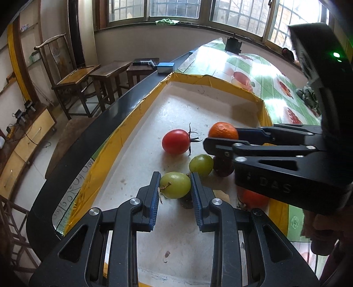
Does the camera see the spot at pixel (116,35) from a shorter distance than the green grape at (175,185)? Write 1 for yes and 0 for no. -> 0
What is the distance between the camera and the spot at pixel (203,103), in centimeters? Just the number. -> 23.3
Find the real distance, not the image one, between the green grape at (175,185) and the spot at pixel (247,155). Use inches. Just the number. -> 2.4
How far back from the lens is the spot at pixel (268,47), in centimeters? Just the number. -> 78.4
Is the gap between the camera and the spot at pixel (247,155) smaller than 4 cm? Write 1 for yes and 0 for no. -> 0
